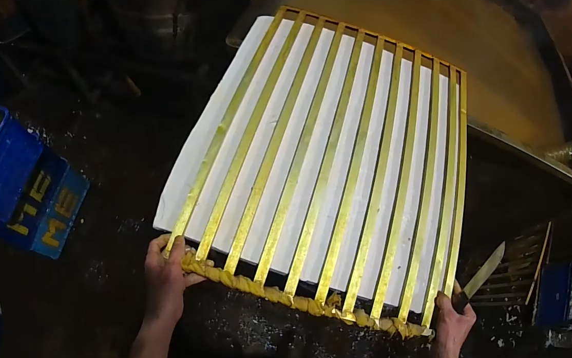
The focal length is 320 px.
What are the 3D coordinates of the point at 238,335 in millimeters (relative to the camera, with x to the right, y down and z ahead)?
(-207, 677, 1251)

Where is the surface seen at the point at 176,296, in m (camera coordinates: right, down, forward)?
(-0.149, 0.161, 0.395)

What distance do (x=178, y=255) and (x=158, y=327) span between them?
0.111 m

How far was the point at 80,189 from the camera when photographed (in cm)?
137.0

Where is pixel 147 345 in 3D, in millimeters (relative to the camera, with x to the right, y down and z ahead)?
(-182, 220, 348)

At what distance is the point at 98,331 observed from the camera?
124.5 cm

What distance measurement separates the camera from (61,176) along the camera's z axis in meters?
1.207

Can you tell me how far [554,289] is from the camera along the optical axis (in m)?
1.127

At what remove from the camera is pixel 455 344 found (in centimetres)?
39.4

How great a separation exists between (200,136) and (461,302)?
530mm

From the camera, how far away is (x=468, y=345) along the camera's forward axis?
4.242ft

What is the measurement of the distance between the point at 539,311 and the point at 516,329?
0.191 meters

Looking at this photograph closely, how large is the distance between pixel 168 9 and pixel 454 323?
3.533 ft

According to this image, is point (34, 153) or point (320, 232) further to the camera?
point (34, 153)

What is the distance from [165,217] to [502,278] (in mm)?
1713

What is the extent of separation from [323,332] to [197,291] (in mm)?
604

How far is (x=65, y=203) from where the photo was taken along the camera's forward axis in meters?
1.268

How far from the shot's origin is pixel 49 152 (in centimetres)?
109.7

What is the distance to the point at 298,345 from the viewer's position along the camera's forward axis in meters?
1.232
